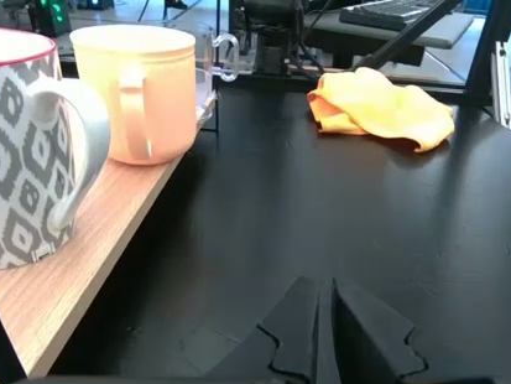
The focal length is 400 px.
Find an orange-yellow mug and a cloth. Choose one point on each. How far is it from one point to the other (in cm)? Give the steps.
Orange-yellow mug: at (134, 57), depth ≈ 25.6 cm
Cloth: at (360, 105), depth ≈ 54.9 cm
Gap in the image plane ≈ 20.7 cm
Depth gap = 54.9 − 25.6 = 29.3 cm
Straight-line distance = √(gap in the image plane² + depth gap²) = √(20.7² + 29.3²) = 35.9 cm
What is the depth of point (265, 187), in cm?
40.2
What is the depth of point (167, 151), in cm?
30.1
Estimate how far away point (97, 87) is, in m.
0.261
